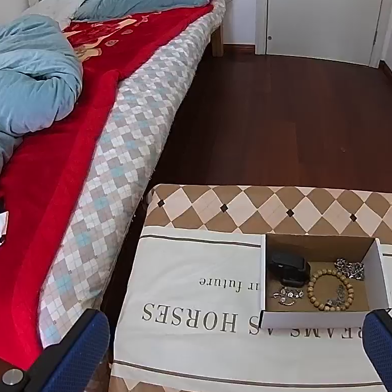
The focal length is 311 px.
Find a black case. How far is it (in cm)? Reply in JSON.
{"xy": [286, 268], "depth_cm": 45.0}
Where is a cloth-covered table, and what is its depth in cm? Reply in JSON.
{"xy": [212, 363], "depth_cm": 40.2}
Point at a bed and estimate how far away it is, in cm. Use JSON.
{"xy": [40, 161], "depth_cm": 59.6}
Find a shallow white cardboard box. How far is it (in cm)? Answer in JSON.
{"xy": [323, 318], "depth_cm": 39.3}
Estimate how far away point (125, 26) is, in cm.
126.9
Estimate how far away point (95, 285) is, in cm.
50.0
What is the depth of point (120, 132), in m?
0.69
